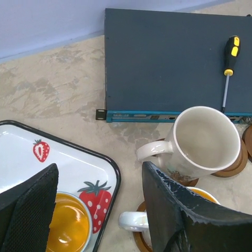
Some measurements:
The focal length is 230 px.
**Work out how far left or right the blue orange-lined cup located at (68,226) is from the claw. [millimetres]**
47 millimetres left

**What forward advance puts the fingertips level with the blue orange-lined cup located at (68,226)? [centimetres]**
Approximately 1.6 centimetres

